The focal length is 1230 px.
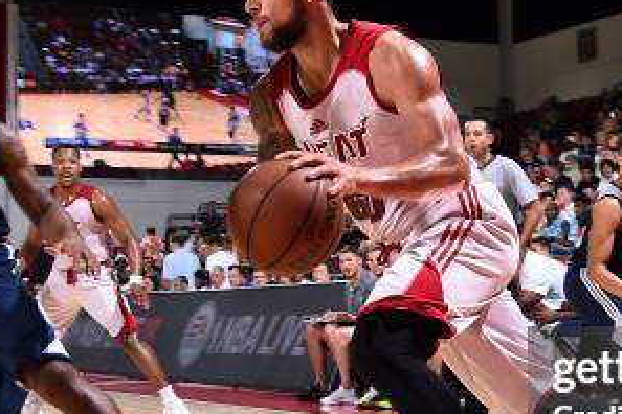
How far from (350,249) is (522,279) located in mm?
3221

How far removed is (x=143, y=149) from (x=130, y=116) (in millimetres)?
613

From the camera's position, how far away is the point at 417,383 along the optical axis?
2965 millimetres

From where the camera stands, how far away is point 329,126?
3336mm

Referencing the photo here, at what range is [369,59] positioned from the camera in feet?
10.6

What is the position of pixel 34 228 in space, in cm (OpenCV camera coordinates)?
(-93, 8, 424)

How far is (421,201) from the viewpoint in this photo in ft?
10.8

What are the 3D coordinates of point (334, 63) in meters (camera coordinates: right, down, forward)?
(0.06, -0.38, 3.31)

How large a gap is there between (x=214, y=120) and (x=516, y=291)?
13.9 metres

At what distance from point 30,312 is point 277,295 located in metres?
7.76

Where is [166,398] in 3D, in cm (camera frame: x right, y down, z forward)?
(-92, 122, 792)

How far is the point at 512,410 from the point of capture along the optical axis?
3340mm

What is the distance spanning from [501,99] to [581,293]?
770 inches

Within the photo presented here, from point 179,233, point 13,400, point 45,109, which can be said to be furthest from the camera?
point 45,109

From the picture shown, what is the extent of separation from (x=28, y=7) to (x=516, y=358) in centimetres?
1962

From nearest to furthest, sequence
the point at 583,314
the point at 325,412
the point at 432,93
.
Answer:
the point at 432,93 → the point at 583,314 → the point at 325,412

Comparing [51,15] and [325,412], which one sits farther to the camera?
[51,15]

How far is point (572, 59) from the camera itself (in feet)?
76.4

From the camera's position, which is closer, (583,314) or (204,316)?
(583,314)

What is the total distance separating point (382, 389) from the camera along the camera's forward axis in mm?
2999

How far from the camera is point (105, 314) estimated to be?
738 cm

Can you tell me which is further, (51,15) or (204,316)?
(51,15)

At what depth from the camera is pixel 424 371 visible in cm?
298
